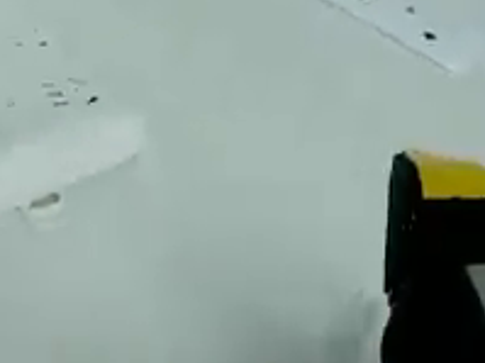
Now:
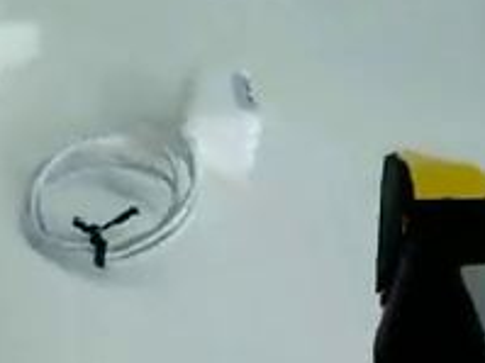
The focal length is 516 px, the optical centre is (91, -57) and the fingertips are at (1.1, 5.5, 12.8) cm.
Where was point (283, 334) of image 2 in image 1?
out of view
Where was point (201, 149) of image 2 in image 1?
out of view
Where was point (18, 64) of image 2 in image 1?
[103, 168]
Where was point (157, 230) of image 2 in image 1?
out of view
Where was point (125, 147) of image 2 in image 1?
out of view
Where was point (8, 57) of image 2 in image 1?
[87, 161]
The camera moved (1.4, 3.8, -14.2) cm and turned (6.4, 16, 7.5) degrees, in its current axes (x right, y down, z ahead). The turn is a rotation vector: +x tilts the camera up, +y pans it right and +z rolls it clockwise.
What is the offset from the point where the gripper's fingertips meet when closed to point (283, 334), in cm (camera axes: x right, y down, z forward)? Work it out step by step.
Same point in image 1: out of view, so can't triangulate
Estimated depth ≈ 13.3 cm
Right of the camera ≈ 6.8 cm
Down from the camera ≈ 13.8 cm
From the fingertips = (right, down, depth) - fingertips = (6.8, 13.8, 13.3) - (1.1, 5.5, 12.8) = (5.7, 8.3, 0.5) cm
Between the fingers? no
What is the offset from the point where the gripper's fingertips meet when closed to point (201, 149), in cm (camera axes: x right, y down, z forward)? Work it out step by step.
Same point in image 1: out of view, so can't triangulate
Estimated depth ≈ 21.1 cm
Right of the camera ≈ 4.9 cm
Down from the camera ≈ 9.1 cm
From the fingertips = (right, down, depth) - fingertips = (4.9, 9.1, 21.1) - (1.1, 5.5, 12.8) = (3.8, 3.6, 8.3) cm
Between the fingers? no
